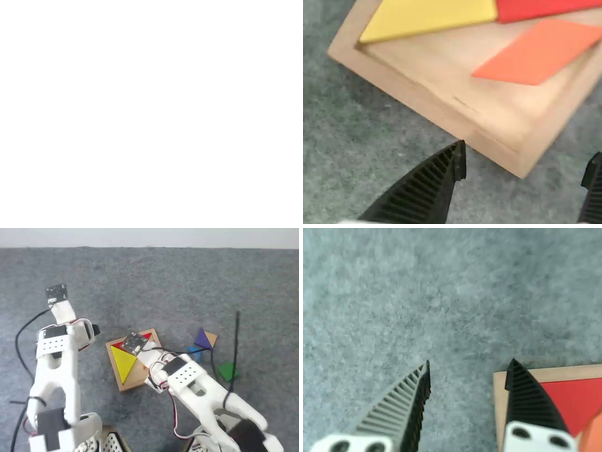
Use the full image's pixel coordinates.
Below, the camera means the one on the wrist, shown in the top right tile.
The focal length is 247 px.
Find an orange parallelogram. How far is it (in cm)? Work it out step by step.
Pixel: (541, 49)
Endpoints: (526, 32), (556, 72)
Apparent span = √((556 - 526)² + (72 - 32)²) = 50 px
Actual span ≈ 2.7 cm
Distance = focal length · actual span / apparent span = 247 · 2.7 / 50 = 13.3 cm
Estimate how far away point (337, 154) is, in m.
0.14
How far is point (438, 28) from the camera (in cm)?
12.2
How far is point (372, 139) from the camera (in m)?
0.14
